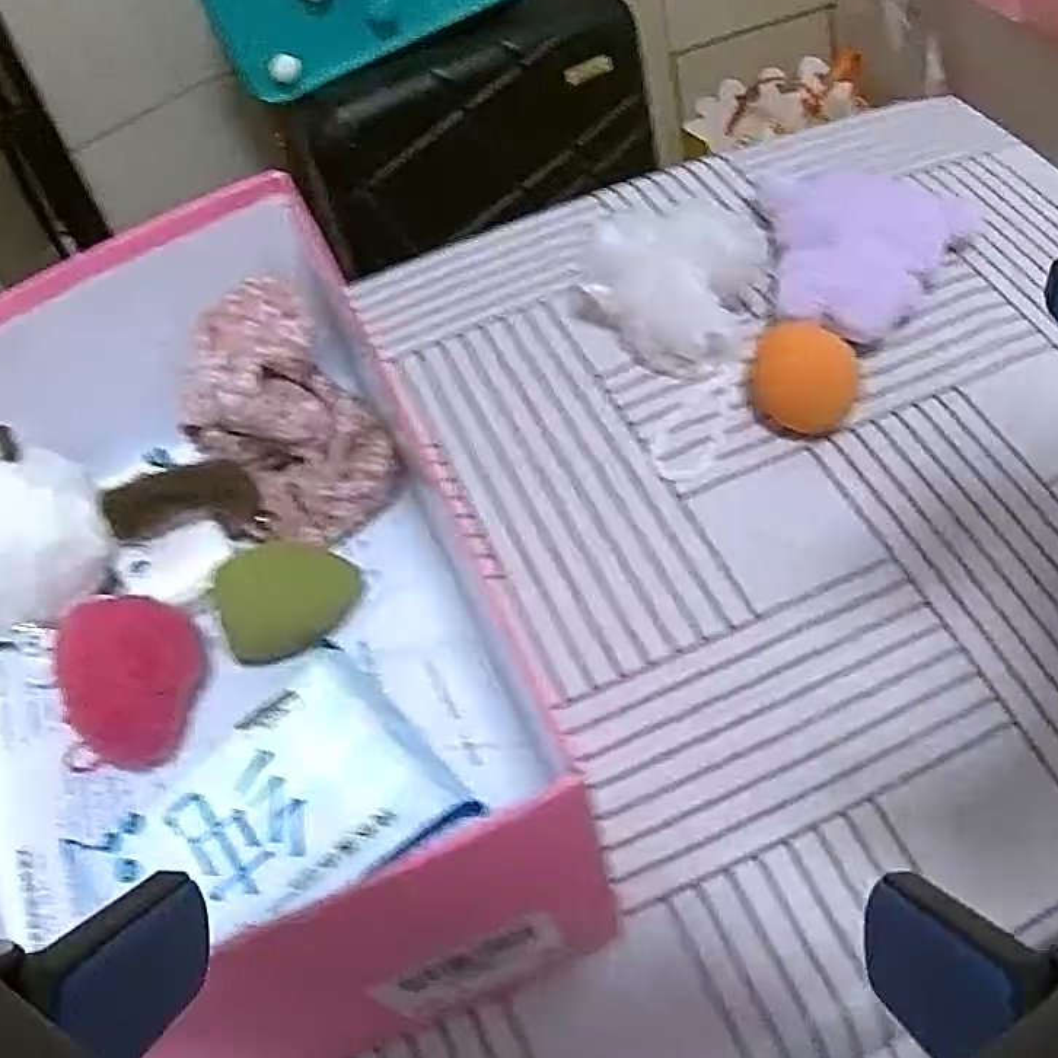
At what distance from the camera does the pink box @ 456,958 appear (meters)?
0.266 m

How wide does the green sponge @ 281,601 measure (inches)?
2.1 in

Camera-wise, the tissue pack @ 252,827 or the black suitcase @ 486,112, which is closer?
the tissue pack

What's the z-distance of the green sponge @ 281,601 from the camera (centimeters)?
37.0 cm

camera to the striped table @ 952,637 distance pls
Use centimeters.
34.8 cm

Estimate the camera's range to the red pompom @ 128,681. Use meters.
0.356 m

